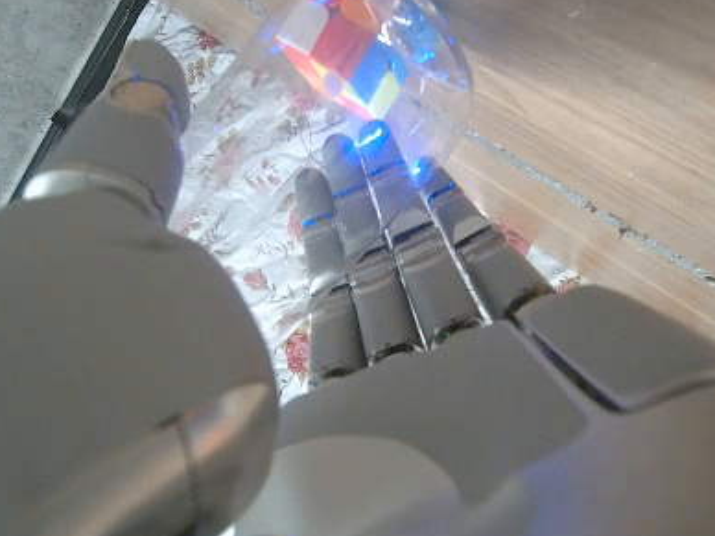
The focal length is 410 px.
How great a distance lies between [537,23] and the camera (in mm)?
146

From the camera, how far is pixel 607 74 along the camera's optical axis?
14.6cm

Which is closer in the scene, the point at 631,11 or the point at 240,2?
the point at 631,11

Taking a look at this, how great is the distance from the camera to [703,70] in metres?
0.117

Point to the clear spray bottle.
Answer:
(363, 63)

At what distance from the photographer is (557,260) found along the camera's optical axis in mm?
515

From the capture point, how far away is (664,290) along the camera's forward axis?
337 mm

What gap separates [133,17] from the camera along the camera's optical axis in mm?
773

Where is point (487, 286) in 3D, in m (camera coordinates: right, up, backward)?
(0.033, -0.004, -0.102)

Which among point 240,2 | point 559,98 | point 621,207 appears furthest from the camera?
point 240,2

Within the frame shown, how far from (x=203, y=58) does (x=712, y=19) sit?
74.4cm

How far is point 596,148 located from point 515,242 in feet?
1.142

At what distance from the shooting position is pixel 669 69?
0.125m

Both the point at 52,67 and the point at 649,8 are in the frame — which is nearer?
the point at 649,8

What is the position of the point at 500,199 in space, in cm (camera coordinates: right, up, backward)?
(15.0, 6.6, -42.2)

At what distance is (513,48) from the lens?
17.1cm

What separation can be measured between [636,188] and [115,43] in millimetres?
904

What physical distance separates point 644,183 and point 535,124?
6.1cm
